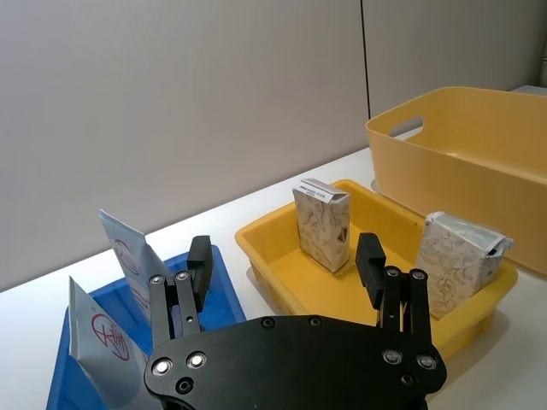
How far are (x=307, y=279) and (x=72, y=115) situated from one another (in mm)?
362

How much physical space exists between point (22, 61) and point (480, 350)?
22.09 inches

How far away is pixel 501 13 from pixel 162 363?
84.9 centimetres

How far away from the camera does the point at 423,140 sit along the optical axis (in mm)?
550

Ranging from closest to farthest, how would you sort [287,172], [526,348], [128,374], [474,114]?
1. [128,374]
2. [526,348]
3. [474,114]
4. [287,172]

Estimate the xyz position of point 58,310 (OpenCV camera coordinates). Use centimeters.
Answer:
(-28.4, 13.9, 44.2)

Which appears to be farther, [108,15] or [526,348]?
[108,15]

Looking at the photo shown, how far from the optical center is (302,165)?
645 millimetres

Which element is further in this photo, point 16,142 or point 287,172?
point 287,172

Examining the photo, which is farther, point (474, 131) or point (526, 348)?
point (474, 131)

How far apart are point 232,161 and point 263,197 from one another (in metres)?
0.08

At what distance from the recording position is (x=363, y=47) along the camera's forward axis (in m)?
0.59

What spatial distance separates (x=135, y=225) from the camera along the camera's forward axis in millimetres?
537

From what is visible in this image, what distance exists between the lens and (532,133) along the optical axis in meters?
0.44

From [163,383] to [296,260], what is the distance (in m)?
0.33

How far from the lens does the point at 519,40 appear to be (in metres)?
0.71

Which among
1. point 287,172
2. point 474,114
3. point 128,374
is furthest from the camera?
point 287,172

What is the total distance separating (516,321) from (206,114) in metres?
0.46

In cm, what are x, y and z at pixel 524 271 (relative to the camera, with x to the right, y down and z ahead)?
(27.2, 7.0, 35.9)

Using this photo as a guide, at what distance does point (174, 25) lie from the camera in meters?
0.43

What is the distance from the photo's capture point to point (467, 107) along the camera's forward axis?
0.50m

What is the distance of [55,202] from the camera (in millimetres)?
466

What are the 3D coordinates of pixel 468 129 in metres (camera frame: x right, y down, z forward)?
(0.298, -0.117, 0.507)
